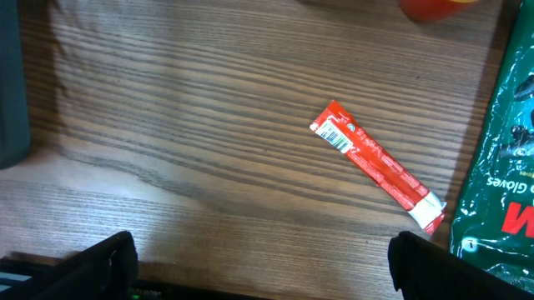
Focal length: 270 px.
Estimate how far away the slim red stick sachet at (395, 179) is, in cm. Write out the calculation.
True size ≈ 14.9 cm
Endpoints: (321, 113), (441, 221)
Apparent size = sqrt((441 - 321)^2 + (221 - 113)^2) = 161 px
Distance from the camera = focal length * true size / apparent size = 270 * 14.9 / 161 = 25.0 cm
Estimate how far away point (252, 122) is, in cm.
24.9
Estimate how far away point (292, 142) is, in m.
0.251
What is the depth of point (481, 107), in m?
0.245
